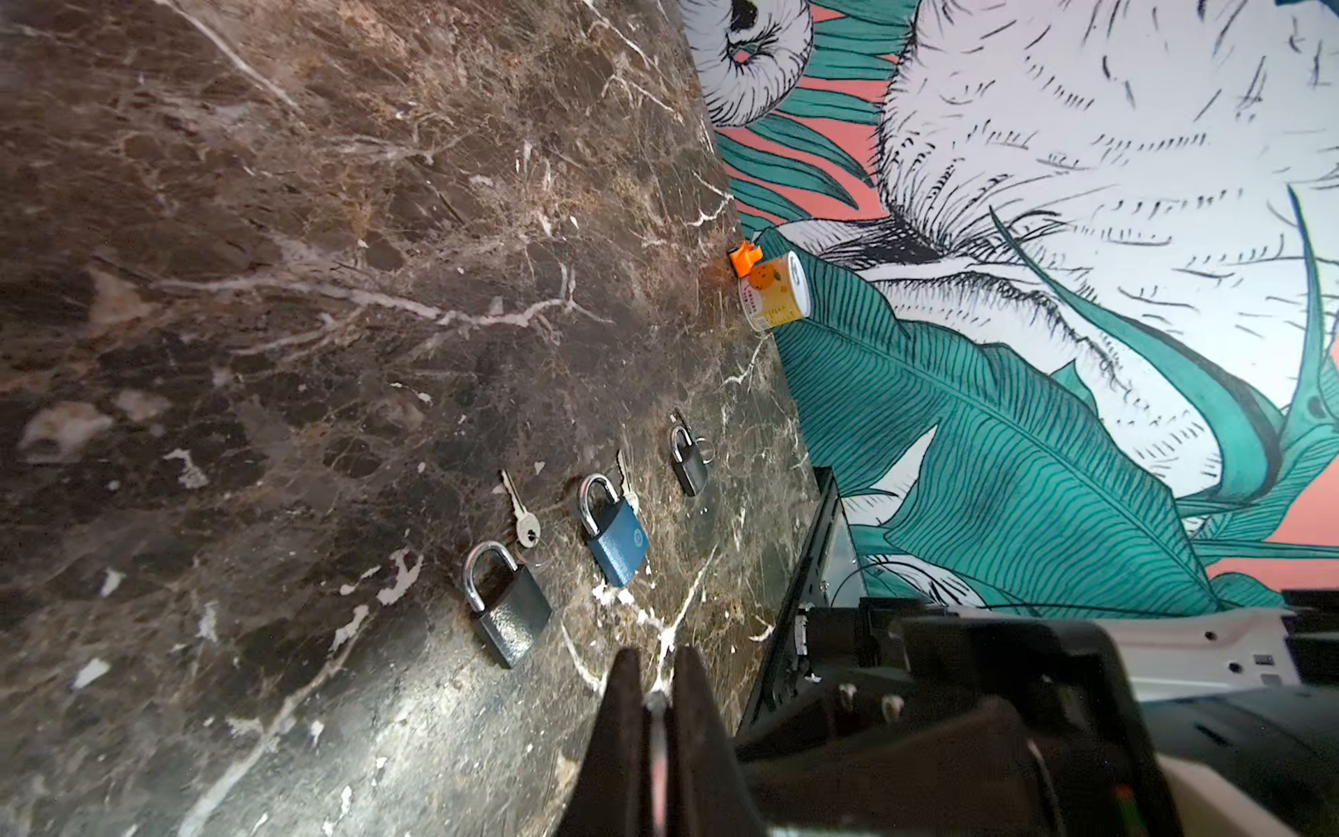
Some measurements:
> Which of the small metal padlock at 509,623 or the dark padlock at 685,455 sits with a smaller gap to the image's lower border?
the small metal padlock
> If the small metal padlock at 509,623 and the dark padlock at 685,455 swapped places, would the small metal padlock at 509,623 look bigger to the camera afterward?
no
